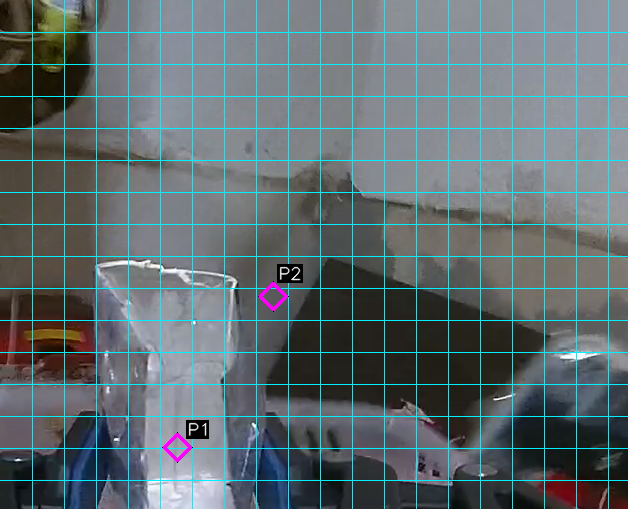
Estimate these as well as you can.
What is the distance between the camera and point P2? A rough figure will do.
Looks like 133 cm.

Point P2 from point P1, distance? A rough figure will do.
Somewhere around 121 cm.

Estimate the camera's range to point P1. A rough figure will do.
Depth: 13 cm.

